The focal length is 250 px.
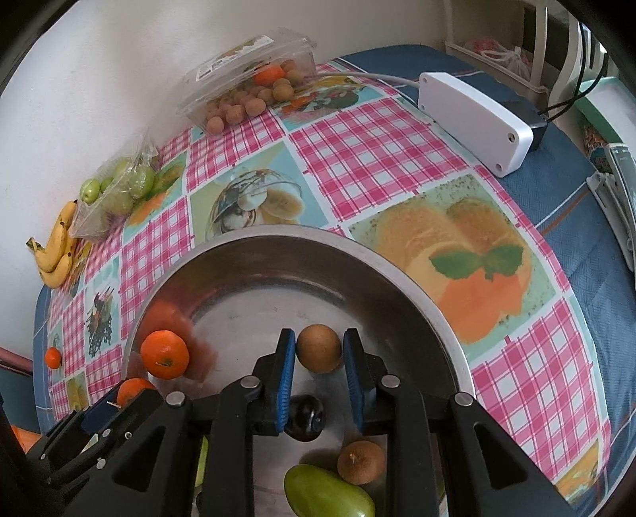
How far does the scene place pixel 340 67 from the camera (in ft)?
0.902

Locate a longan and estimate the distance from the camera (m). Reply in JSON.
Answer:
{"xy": [319, 349], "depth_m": 0.119}

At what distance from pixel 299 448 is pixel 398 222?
6.35 inches

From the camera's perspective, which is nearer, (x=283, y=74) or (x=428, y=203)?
(x=428, y=203)

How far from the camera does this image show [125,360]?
140mm

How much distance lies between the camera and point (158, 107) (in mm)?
268

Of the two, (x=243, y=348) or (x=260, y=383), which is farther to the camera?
(x=243, y=348)

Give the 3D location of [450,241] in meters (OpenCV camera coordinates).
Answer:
(0.088, -0.021, 0.144)

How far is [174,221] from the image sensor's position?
0.734 feet

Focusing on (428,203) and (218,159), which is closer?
(428,203)

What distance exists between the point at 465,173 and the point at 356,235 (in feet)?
0.350

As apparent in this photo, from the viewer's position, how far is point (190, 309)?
0.168 m

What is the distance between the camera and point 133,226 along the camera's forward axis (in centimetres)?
24.7

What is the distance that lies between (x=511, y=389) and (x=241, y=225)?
23.2cm

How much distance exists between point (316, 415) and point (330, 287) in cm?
7.4

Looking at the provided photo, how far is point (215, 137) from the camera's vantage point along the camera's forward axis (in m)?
0.272

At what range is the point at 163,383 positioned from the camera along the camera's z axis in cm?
15.6

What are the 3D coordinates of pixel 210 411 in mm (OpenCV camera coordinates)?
(-34, 44, 64)
